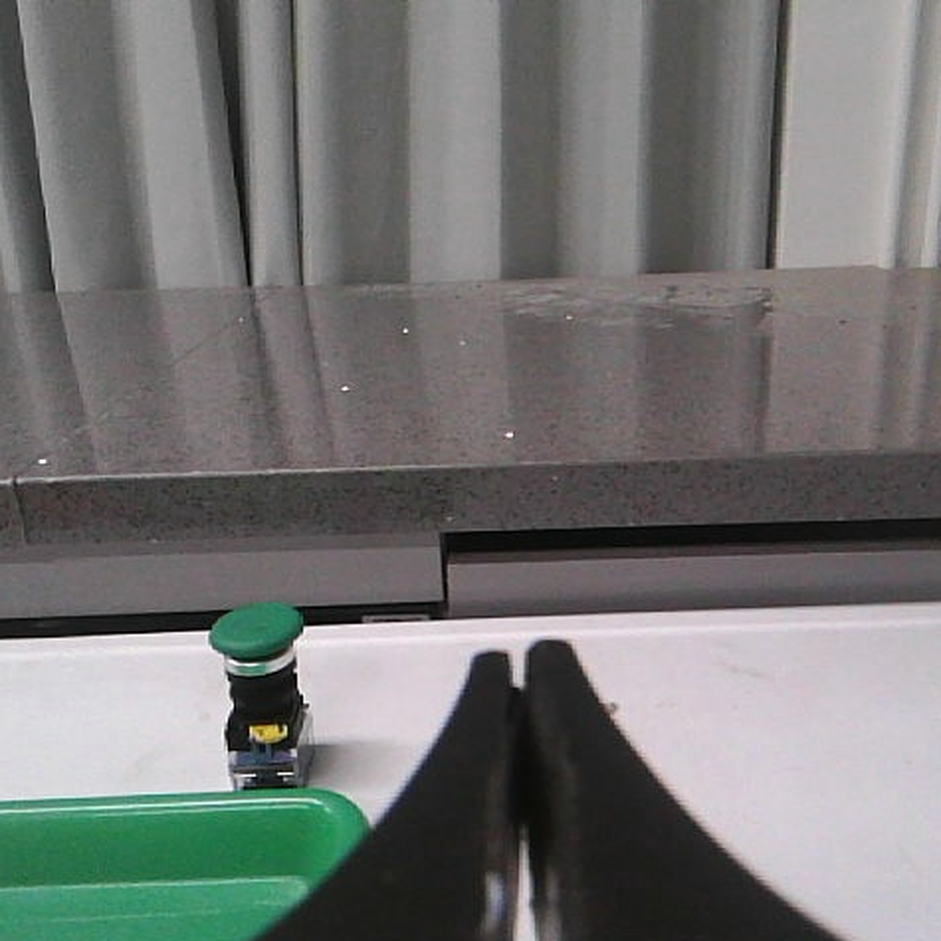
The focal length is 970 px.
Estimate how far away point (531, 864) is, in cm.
9.4
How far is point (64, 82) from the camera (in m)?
1.051
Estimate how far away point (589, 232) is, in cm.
114.1
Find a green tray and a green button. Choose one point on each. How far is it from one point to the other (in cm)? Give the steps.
Green tray: pixel (133, 872), depth ≈ 38.0 cm
Green button: pixel (256, 632), depth ≈ 40.8 cm
Gap across the image ≈ 9.5 cm
Depth gap = 40.8 − 38.0 = 2.8 cm
Total distance = √(gap across the image² + depth gap²) = √(9.5² + 2.8²) = 9.9 cm
